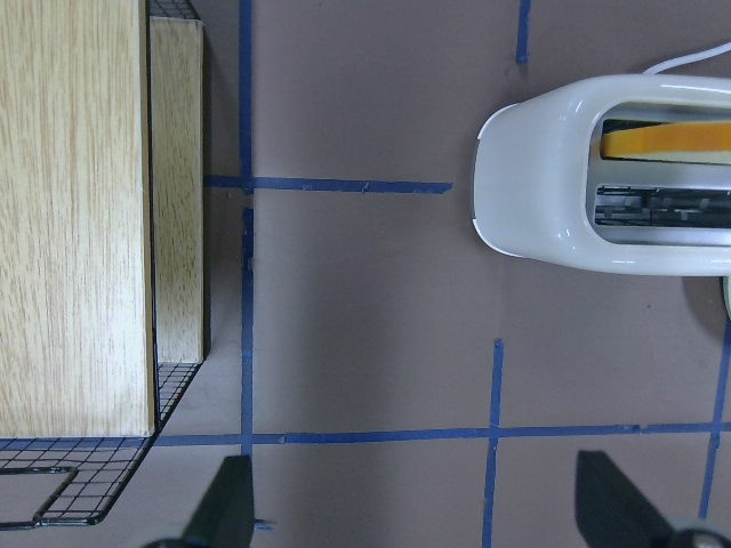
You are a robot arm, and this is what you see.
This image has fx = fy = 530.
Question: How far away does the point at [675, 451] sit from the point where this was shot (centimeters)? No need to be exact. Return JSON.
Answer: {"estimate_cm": 55}

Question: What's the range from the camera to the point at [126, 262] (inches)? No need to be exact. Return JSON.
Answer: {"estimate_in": 12}

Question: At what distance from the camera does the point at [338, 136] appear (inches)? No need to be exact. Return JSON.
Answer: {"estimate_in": 18}

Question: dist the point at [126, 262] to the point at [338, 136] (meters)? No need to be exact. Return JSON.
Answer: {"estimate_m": 0.23}

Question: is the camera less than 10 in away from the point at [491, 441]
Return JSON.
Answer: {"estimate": false}

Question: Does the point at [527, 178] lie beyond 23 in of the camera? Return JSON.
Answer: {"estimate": false}

